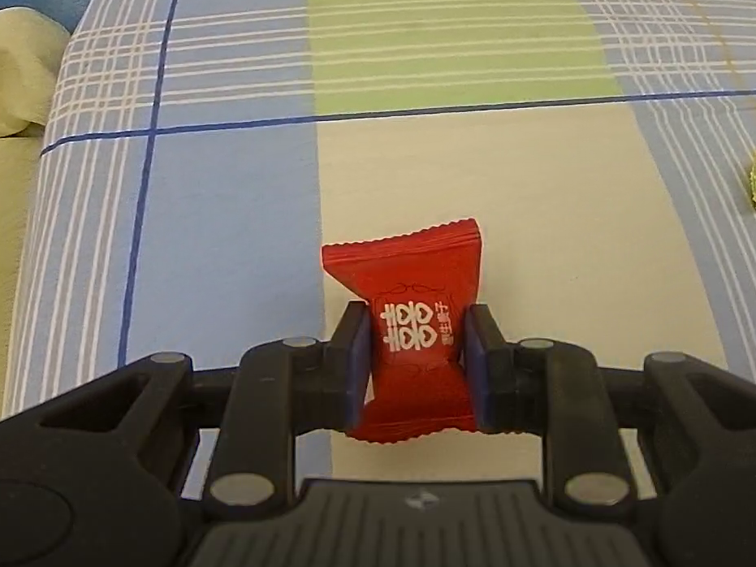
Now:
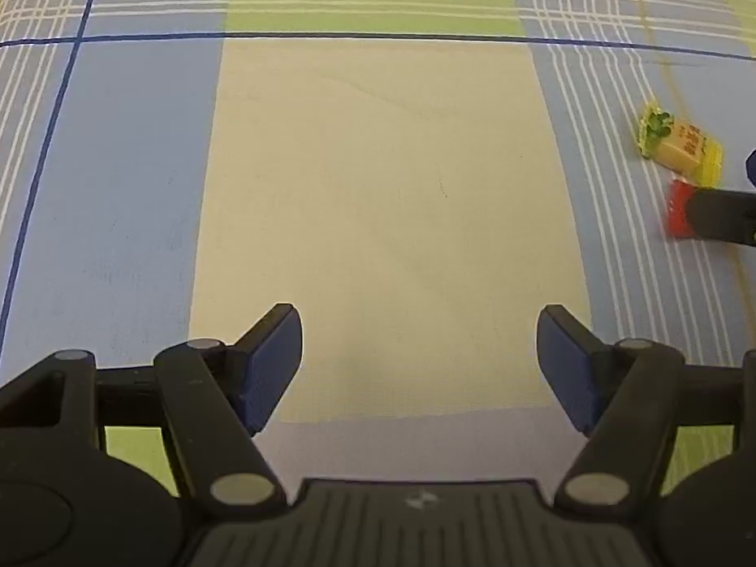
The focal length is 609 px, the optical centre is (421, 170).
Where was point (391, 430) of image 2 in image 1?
hidden
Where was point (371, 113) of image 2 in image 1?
[487, 194]
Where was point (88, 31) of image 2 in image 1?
[161, 122]
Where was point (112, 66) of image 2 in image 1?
[194, 159]
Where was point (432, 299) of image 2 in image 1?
hidden
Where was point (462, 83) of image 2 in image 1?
[573, 152]
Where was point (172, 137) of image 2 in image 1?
[278, 238]
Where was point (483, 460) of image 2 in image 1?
hidden
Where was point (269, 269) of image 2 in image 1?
hidden
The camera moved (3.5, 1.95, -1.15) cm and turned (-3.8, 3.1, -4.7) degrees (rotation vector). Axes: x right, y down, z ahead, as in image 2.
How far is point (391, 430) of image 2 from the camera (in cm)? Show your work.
Match in image 1: hidden, so can't triangulate
Depth by eye ~ 18.8 cm
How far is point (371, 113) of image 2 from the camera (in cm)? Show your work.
Match in image 1: (487, 194)
Lens distortion: small
Without the rotation = (487, 194) rotated by (3.8, -3.1, 4.7) degrees = (453, 158)
Disparity in x = 453 - 371 = 82 px
Pixels from centre = 453 - 421 = 32 px
Depth = (focal length * move right - pixels from centre * move ahead) / disparity = (609 * 3.5 - 32 * (-1.15)) / 82 = (2131.5 - (-36.8)) / 82 = 2168.3 / 82 = 26.4 cm
